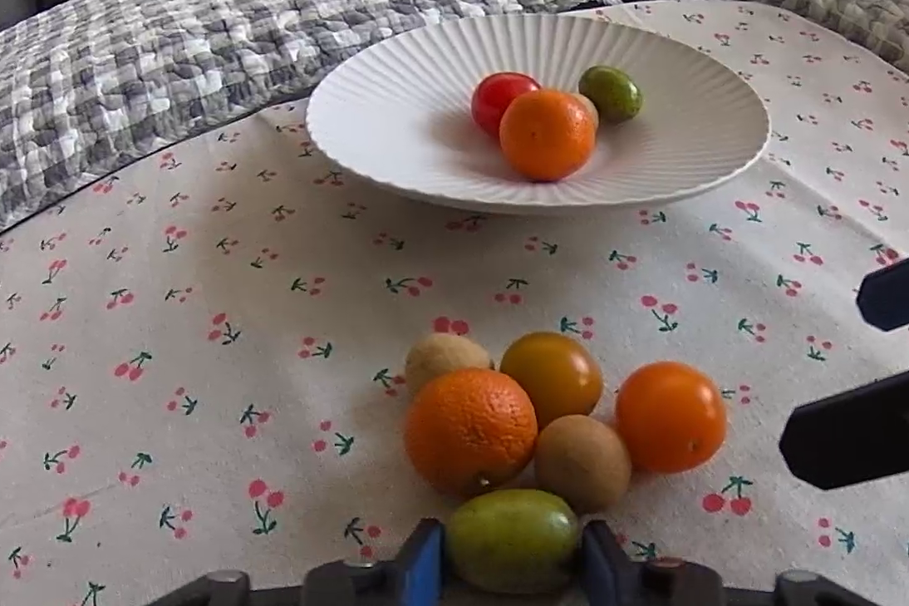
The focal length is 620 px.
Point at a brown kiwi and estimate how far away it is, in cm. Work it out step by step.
Position in the image: (583, 463)
Endpoints: (540, 433), (626, 491)
Apparent size = √((626 - 540)² + (491 - 433)²) = 104 px
Real size ≈ 2.8 cm
Depth = focal length × real size / apparent size = 620 × 2.8 / 104 = 16.7 cm
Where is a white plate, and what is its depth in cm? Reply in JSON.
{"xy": [390, 105], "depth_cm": 28.5}
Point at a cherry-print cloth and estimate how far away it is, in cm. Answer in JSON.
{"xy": [108, 413], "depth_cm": 20.0}
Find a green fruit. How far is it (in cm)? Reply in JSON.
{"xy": [513, 539], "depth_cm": 13.9}
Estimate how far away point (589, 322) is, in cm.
22.5
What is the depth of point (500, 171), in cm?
27.3
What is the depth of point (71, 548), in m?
0.166
